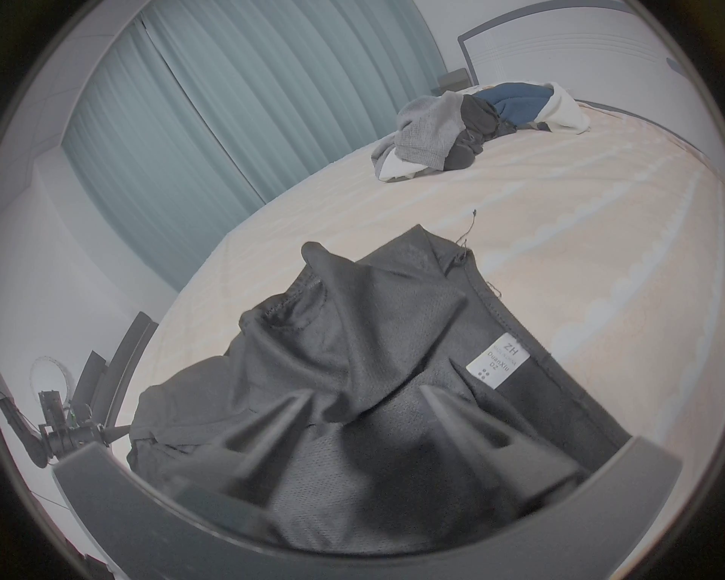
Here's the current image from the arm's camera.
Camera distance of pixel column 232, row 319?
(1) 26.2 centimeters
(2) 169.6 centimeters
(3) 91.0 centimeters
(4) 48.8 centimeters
1
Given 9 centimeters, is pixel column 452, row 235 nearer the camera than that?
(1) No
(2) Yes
1
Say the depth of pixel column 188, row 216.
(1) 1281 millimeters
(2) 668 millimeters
1
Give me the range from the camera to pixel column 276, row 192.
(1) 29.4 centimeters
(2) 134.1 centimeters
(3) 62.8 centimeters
2
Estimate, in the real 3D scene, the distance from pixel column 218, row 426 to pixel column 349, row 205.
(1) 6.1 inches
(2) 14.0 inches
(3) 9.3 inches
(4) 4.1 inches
2
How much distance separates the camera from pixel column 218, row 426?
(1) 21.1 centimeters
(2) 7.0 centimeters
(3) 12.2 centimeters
3
